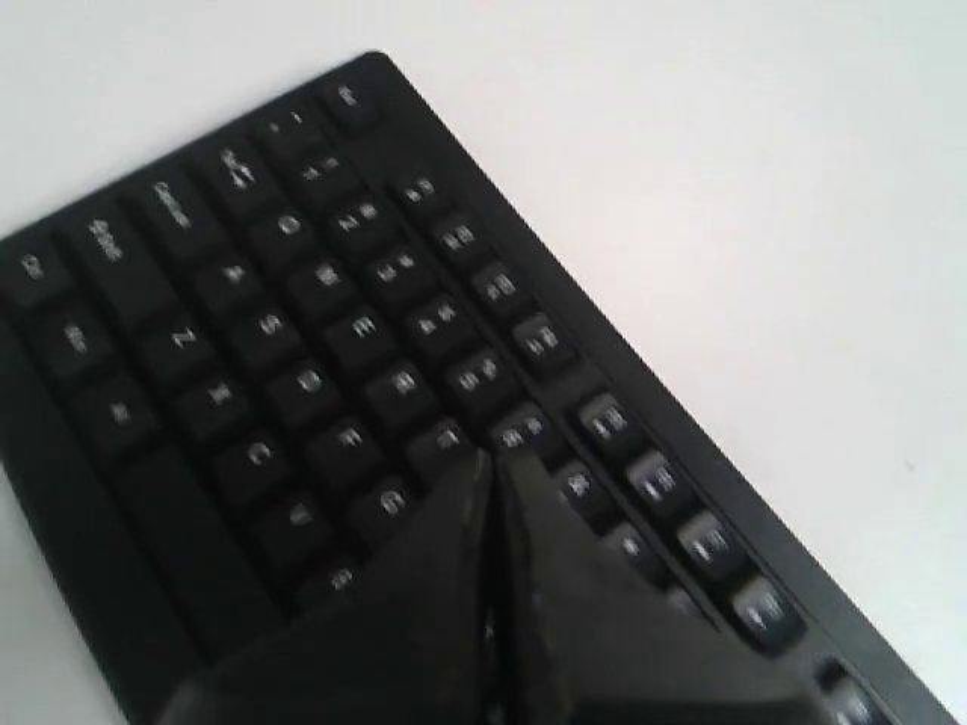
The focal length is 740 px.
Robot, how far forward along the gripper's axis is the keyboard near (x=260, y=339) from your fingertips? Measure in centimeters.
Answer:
I'd say 7.6 cm.
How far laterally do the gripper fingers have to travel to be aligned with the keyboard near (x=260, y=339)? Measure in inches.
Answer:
My estimate is 2.2 in to the left.
